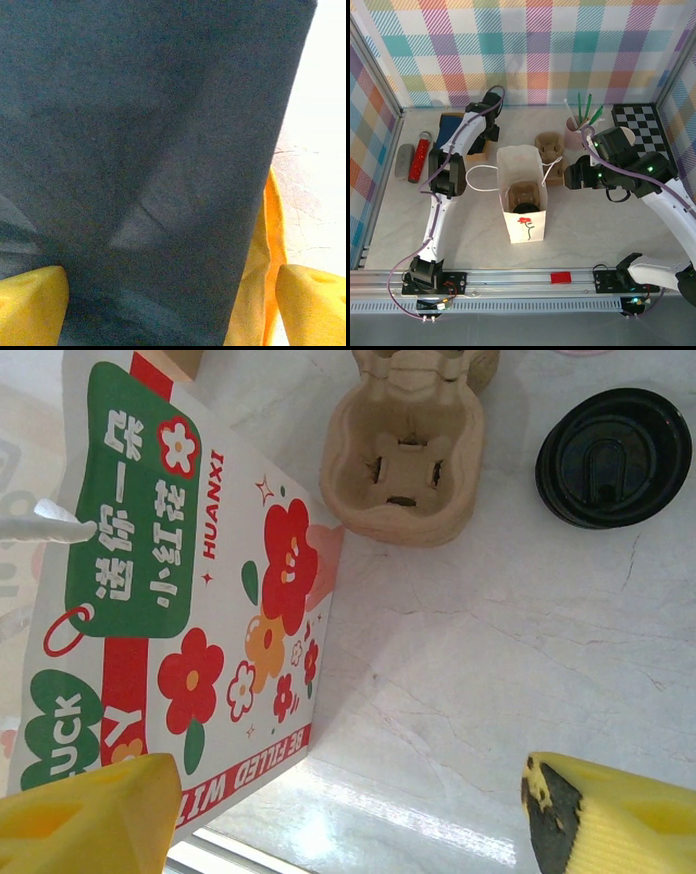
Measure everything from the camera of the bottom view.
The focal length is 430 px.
With respect to the fingers, the round black lid near column 613, row 456 is located on the right.
The lateral correction needed for the cardboard cup carrier near column 403, row 459 is to the right.
In the end effector's frame, the round black lid near column 613, row 456's up/down displacement from the approach line is 3.9cm up.
Measured from the camera, the round black lid near column 613, row 456 is 30.2cm away.
The forward offset of the cardboard cup carrier near column 403, row 459 from the gripper's fingertips along the gripper's axis is 27.6cm.
